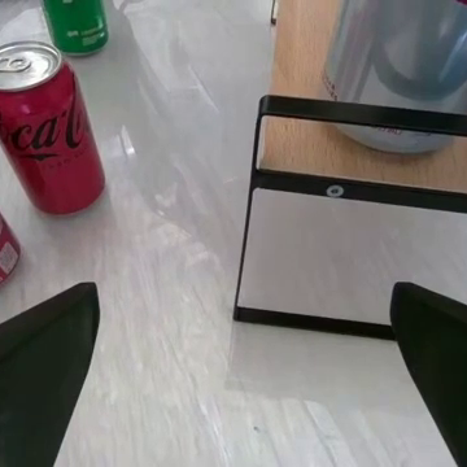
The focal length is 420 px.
[request] side-to-side offset of the green can at (66, 27) from fingertips
In mm, please. Roughly is fine. Spell it out.
[reply] Left: one hundred sixty-eight millimetres
[request] To line the tool tip up with the green can at (66, 27), do you move up or down in the image?
[reply] Up
[request] Need the vertical delta between the gripper's pointing axis and the red Coca-Cola can at (29, 97) in gripper coordinates. In mm, please. Roughly is fine. Spell it out.
[reply] Up: forty-three millimetres
[request] How far across, left or right, is the red Coca-Cola can at (29, 97) from the jaws (mm)? Roughly is fine. Spell it out.
[reply] Left: one hundred twenty-three millimetres
[request] Determine if the end effector, advanced 100 millimetres along its pointing direction, would still be short of the red Coca-Cola can at (29, 97). Return a boolean.
[reply] True
[request] Moving forward 200 millimetres along where it's aimed, does the hand stay short of the green can at (66, 27)? Return a boolean.
[reply] True
